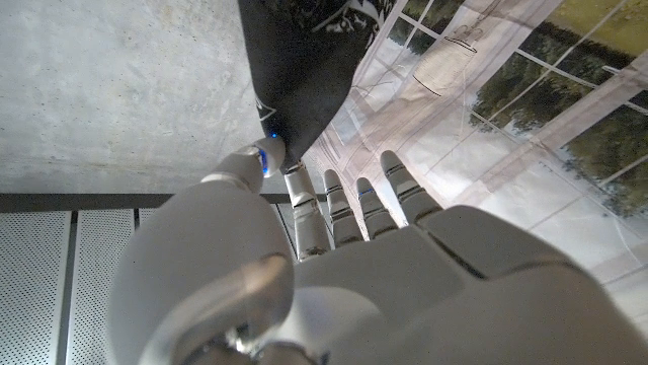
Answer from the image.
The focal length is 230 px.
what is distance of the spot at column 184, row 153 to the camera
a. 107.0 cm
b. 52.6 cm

a

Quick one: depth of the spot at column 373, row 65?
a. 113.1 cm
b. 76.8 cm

b

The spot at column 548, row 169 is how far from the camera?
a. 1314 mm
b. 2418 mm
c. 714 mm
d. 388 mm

d

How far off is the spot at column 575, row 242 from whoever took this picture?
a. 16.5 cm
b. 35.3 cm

b

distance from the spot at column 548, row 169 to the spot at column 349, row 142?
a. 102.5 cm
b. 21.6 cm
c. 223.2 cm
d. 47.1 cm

d

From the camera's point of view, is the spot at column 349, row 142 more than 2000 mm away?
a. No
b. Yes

a

